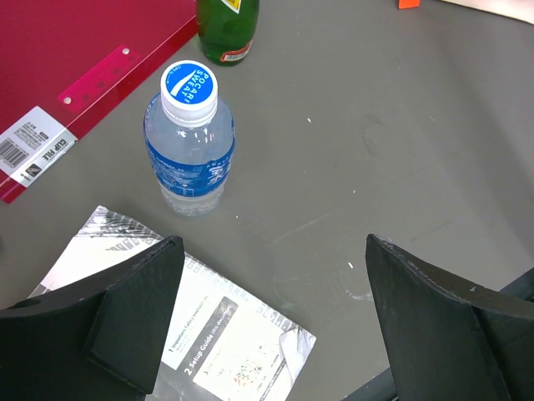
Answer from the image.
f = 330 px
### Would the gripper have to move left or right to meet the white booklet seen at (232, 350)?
Left.

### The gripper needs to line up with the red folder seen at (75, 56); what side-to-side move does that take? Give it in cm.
22.4 centimetres left.

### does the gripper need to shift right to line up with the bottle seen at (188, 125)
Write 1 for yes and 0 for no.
0

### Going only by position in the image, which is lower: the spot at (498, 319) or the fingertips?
The spot at (498, 319).

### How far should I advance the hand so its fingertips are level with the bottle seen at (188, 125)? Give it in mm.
67 millimetres.

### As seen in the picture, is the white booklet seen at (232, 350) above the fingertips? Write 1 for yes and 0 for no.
0.

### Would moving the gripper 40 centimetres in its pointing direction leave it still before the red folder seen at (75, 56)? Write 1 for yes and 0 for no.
0

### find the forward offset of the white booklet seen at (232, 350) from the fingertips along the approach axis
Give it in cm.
1.2 centimetres.

